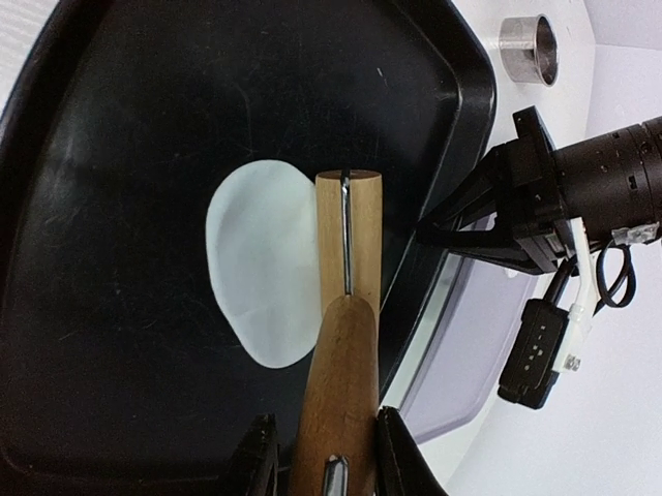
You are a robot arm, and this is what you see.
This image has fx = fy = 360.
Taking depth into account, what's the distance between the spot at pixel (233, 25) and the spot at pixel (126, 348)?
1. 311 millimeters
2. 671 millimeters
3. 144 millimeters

3

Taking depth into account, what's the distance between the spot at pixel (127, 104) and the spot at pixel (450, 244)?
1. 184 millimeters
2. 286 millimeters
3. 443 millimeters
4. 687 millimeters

1

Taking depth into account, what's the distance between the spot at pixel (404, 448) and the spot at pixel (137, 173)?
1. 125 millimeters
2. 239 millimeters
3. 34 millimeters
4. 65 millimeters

1

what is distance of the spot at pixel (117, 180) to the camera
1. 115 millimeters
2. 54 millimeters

1

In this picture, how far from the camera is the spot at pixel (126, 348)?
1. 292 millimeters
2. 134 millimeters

2

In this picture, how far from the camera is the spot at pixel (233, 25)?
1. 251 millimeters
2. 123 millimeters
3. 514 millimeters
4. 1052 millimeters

2

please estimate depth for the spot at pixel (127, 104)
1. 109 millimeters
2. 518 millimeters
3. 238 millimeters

1

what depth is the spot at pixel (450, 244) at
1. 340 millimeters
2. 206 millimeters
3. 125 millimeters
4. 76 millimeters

2

